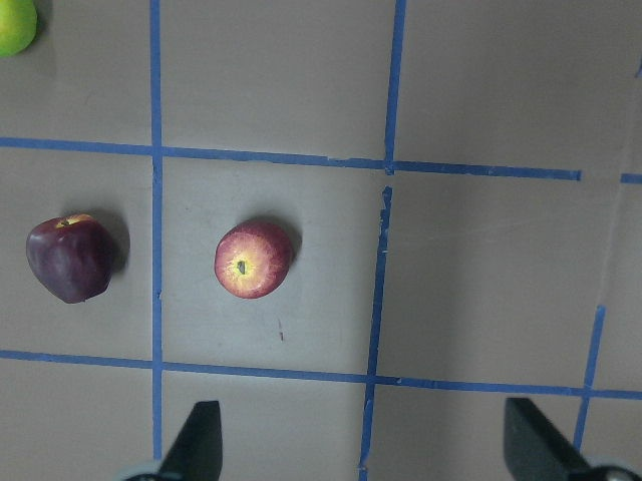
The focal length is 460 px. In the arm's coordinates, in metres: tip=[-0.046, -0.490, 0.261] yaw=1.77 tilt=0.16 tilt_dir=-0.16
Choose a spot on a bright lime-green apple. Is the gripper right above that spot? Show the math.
Bright lime-green apple: pixel (23, 22)
Where the gripper would land: (354, 229)
Error right in the image: about -0.263 m
Error up in the image: about 0.173 m
Image right, in the arm's axes = (cos(yaw), sin(yaw)) = (cos(1.77), sin(1.77)) = (-0.198, 0.980)
Image up, in the arm's axes = (-sin(yaw), cos(yaw)) = (-0.980, -0.198)
Move = error right * image right + error up * image up = -0.263 * (-0.198, 0.980) + 0.173 * (-0.980, -0.198) = (-0.117, -0.292) m
Goal = tip + move = (-0.046, -0.490) + (-0.117, -0.292) = (-0.163, -0.782) m
Length of the move = sqrt((-0.117)^2 + (-0.292)^2) = 0.315 m
Lined up (within 0.02 m)? 0.315 >= 0.02, so no
